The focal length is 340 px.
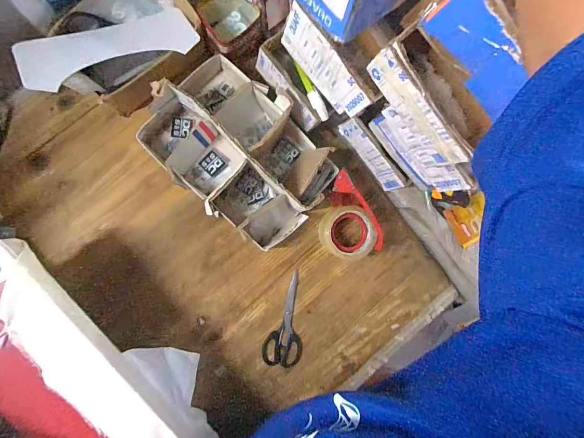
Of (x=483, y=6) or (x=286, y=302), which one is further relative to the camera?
(x=286, y=302)

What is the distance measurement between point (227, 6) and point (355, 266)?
1.795 feet

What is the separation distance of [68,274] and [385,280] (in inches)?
24.02

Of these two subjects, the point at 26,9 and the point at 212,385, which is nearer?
the point at 26,9

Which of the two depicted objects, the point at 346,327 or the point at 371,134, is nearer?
the point at 371,134

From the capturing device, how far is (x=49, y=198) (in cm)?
61.8

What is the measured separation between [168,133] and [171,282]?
0.925ft

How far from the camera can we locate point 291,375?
26.67 inches

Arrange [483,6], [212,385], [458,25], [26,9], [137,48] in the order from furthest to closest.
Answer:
[212,385] → [137,48] → [26,9] → [458,25] → [483,6]

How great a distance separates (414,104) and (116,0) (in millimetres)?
532

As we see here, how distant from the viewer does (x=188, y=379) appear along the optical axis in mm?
631

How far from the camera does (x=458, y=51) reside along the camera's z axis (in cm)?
31.8

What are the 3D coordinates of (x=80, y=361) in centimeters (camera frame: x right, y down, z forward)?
(-28.2, 19.0, 45.0)

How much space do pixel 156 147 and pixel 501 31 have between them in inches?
22.00

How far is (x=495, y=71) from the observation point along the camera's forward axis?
0.299 m

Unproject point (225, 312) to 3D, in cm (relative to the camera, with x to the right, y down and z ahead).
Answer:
(-12.9, 18.2, 65.6)

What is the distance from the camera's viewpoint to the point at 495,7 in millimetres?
271

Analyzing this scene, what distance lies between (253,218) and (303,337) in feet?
0.875

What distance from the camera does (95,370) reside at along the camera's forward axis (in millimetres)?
454

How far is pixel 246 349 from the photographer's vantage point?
2.184 feet

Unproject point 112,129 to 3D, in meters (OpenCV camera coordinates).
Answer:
(-0.339, -0.170, 0.639)

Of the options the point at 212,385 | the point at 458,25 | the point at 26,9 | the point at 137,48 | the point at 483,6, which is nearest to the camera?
the point at 483,6

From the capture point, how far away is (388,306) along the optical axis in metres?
0.712
